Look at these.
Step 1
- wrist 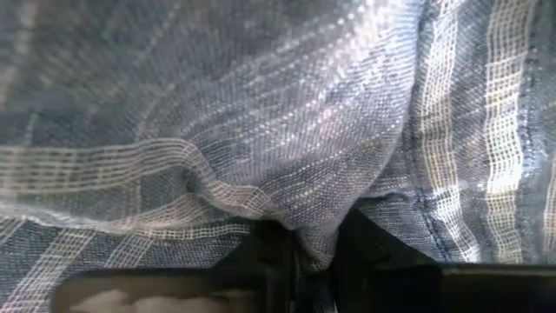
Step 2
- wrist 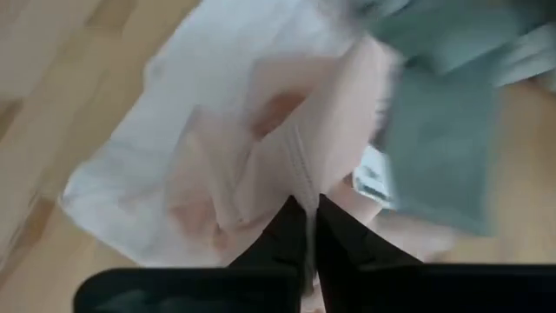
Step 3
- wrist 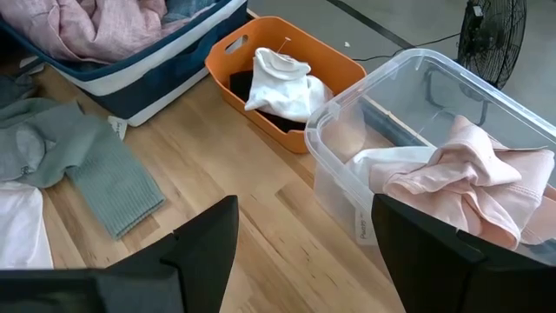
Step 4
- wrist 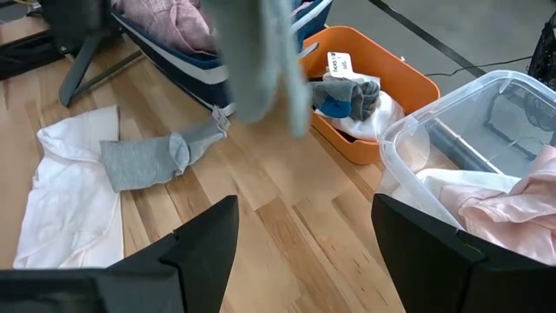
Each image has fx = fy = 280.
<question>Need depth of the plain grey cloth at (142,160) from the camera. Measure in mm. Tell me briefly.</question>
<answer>About 400 mm from the camera.</answer>
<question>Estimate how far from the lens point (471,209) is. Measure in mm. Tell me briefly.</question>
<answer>216 mm or so.</answer>
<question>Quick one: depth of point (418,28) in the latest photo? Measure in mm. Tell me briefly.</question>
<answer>Close to 1877 mm.</answer>
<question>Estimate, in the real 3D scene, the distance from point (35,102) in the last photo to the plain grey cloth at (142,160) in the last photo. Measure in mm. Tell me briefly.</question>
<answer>About 270 mm apart.</answer>
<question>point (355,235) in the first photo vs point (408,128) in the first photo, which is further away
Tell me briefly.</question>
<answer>The more distant is point (408,128) in the first photo.</answer>
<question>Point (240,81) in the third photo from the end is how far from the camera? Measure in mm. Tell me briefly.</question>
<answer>Its depth is about 208 mm.</answer>
